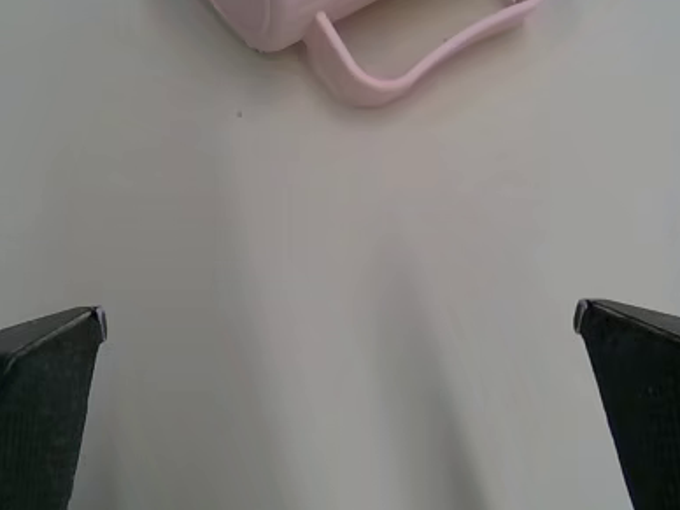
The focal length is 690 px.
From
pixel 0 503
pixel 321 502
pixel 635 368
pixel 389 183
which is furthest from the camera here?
pixel 389 183

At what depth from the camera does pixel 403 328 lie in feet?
0.573

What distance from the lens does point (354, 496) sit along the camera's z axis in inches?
6.06

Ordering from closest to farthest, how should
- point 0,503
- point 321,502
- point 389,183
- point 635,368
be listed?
point 0,503
point 635,368
point 321,502
point 389,183

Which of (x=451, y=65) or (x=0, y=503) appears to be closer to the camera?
(x=0, y=503)

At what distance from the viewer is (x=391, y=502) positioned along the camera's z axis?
0.153 metres

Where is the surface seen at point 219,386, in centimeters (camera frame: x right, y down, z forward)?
(-2.9, 3.2, 16.7)

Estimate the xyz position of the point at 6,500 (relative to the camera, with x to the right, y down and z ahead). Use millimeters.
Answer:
(-33, 24, 67)

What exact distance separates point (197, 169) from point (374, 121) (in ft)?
0.178

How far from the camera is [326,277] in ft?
0.600

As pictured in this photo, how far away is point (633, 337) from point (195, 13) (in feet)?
0.608

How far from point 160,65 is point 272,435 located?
125mm

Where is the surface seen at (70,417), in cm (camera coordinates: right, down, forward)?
(-3.5, 2.1, 8.7)

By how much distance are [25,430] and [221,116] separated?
151 mm

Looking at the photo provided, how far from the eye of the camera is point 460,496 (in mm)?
153

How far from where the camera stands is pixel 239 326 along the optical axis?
0.577 ft

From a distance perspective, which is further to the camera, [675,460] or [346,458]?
[346,458]

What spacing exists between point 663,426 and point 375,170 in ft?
0.430

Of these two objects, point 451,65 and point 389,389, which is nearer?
point 389,389

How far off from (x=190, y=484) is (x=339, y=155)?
101mm

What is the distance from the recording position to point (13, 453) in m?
0.069

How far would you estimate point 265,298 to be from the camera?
18.0 centimetres

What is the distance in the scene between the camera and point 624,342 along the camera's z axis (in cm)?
9.0
